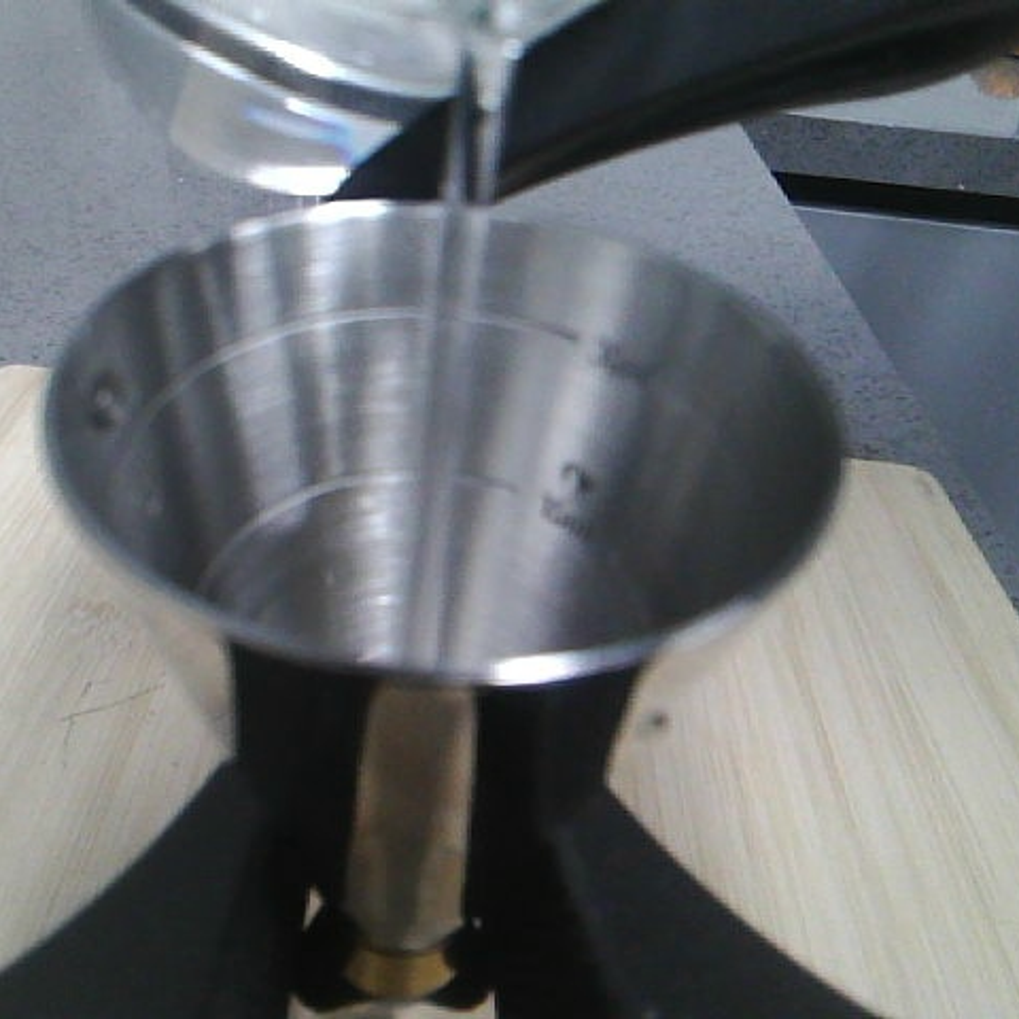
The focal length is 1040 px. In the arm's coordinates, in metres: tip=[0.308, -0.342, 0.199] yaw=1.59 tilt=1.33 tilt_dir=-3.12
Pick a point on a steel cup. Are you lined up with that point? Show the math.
Steel cup: at (436, 457)
Going straight down, the gripper lands at: (400, 764)
Error right in the image ≈ 0.001 m
Error up in the image ≈ -0.006 m (measured parallel to the ground, though from here the point appears above the landing spot)
Image right, in the arm's axes = (cos(yaw), sin(yaw)) = (cos(1.59), sin(1.59)) = (-0.019, 1.000)
Image up, in the arm's axes = (-sin(yaw), cos(yaw)) = (-1.000, -0.019)
Move = error right · image right + error up · image up = 0.001 · (-0.019, 1.000) + (-0.006) · (-1.000, -0.019) = (0.006, 0.001) m
Target = tip + move = (0.308, -0.342) + (0.006, 0.001) = (0.314, -0.341) m
Distance to move = √(0.006² + 0.001²) = 0.006 m
Lined up (within 0.02 m)? 0.006 < 0.02, so yes
